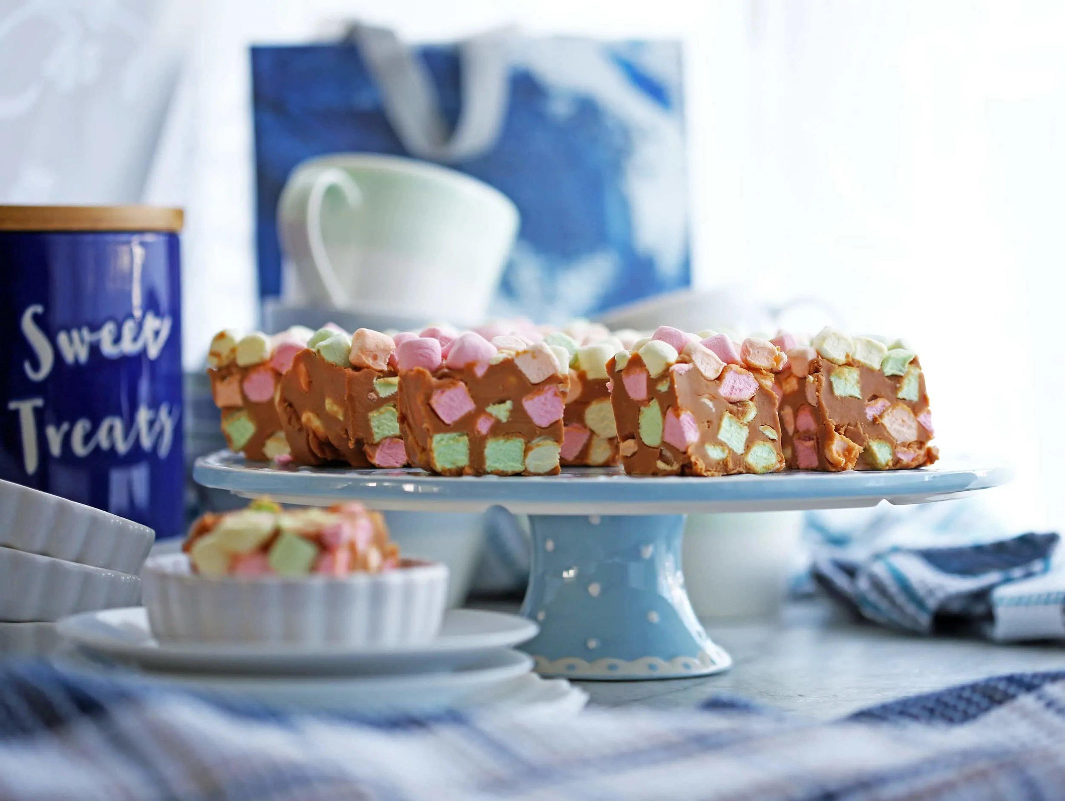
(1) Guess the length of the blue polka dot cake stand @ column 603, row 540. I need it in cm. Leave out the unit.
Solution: 31.3
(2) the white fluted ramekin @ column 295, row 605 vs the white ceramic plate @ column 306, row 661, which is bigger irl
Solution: white ceramic plate
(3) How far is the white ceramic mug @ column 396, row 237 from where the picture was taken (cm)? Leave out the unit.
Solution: 105.0
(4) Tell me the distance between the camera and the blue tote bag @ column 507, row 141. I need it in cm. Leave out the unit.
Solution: 124.9
